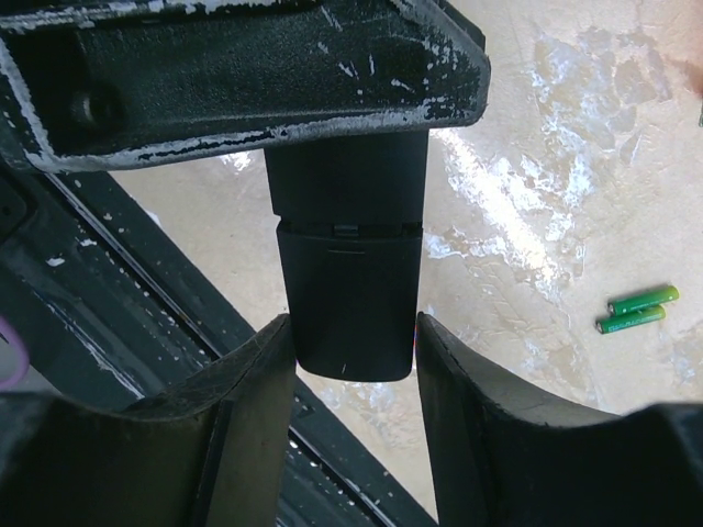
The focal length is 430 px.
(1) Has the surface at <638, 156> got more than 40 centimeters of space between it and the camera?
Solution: Nope.
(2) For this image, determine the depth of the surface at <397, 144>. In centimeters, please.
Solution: Around 9.8 centimeters.
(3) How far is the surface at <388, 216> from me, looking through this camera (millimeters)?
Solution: Around 107 millimeters.
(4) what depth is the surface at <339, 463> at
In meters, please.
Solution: Around 0.345 meters.
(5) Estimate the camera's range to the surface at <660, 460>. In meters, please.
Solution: Around 0.033 meters.
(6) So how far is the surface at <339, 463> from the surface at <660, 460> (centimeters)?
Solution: Around 34.5 centimeters.
